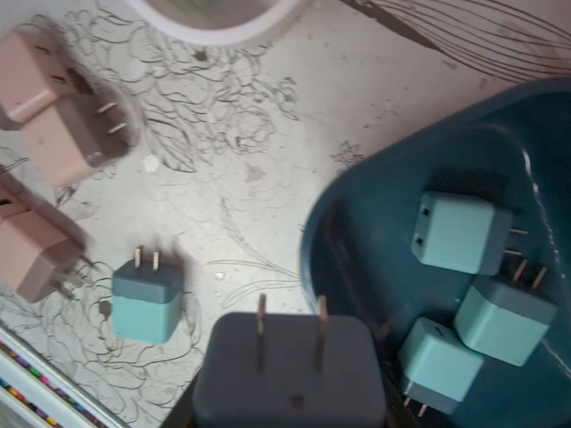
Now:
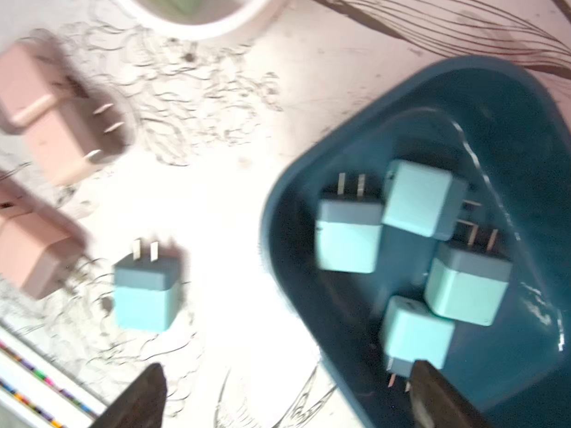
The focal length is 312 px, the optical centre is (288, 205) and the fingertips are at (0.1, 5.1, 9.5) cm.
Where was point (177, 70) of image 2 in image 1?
[187, 68]
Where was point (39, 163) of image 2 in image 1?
[37, 161]
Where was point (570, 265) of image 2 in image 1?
out of view
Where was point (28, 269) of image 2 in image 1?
[24, 272]
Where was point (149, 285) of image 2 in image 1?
[149, 297]
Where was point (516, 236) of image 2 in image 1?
[561, 276]
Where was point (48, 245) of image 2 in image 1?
[45, 248]
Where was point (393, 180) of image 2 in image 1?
[428, 216]
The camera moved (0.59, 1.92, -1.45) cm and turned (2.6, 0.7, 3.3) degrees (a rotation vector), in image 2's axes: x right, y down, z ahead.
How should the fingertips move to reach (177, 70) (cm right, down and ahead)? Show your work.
Match in image 1: (187, 68)
Lens distortion: small
Without the rotation = (187, 68) rotated by (-2.6, -0.7, -3.3) degrees = (177, 90)
Shift in y = 90 − 70 = 20 px
Pixels from centre = 90 − 205 = -115 px
Depth = (focal length × move down − pixels from centre × move ahead) / shift = (312 × 1.92 − (-115) × (-1.45)) / 20 = (599.04 − 166.75) / 20 = 432.29 / 20 = 21.6 cm
Right of the camera ≈ -7.7 cm
Down from the camera ≈ -8.7 cm
From the fingertips = (right, down, depth) − fingertips = (-7.7, -8.7, 21.6) − (0.1, 5.1, 9.5) = (-7.8, -13.8, 12.1) cm
Would closing now pinch that exact spot? no
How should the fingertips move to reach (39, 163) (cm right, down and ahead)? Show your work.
Match in image 1: (37, 161)
Lens distortion: small
Without the rotation = (37, 161) rotated by (-2.6, -0.7, -3.3) degrees = (30, 190)
Shift in y = 190 − 163 = 27 px
Pixels from centre = 190 − 205 = -15 px
Depth = (focal length × move down − pixels from centre × move ahead) / shift = (312 × 1.92 − (-15) × (-1.45)) / 27 = (599.04 − 21.75) / 27 = 577.29 / 27 = 21.4 cm
Right of the camera ≈ -17.1 cm
Down from the camera ≈ -2.7 cm
From the fingertips = (right, down, depth) − fingertips = (-17.1, -2.7, 21.4) − (0.1, 5.1, 9.5) = (-17.2, -7.8, 11.9) cm
Would closing now pinch that exact spot? no
